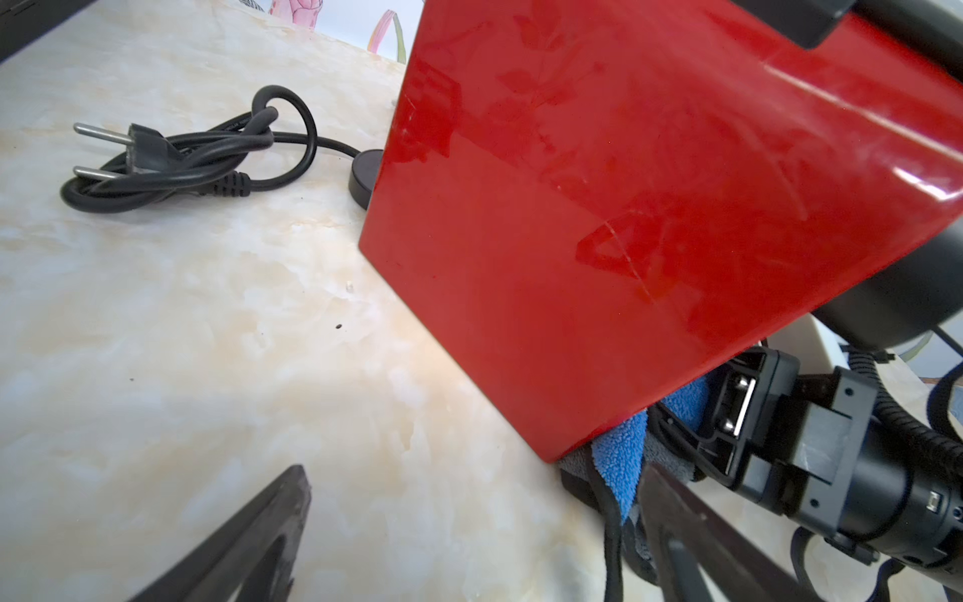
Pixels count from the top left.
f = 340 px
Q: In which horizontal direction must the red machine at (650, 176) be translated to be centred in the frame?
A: left
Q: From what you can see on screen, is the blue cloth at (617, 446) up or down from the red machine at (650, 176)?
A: down
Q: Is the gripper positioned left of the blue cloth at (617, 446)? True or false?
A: true
